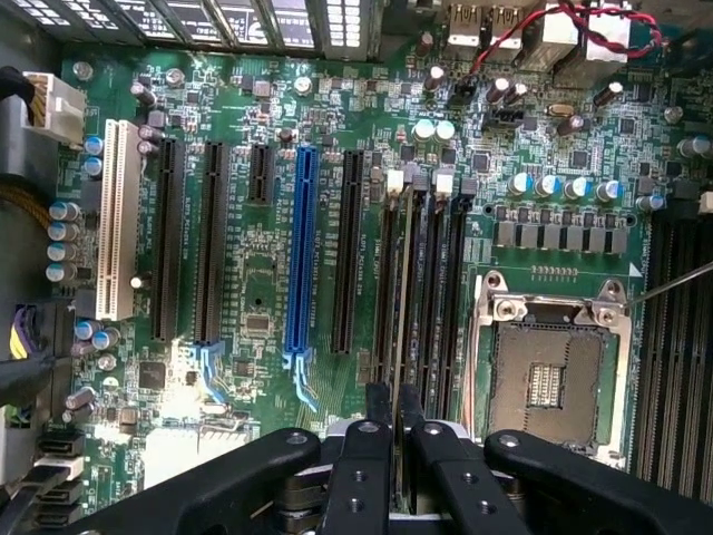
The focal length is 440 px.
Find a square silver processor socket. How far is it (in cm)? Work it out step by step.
Location: (548, 373)
Edges: (474, 358), (626, 371)
Size in the image = √((626 − 474)² + (371 − 358)²) = 153 px
Physical size ≈ 7.2 cm
Depth = focal length × physical size ÷ size in the image = 440 × 7.2 ÷ 153 = 20.7 cm
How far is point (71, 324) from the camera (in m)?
0.195
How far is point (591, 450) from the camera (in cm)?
20.2
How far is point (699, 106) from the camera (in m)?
0.200
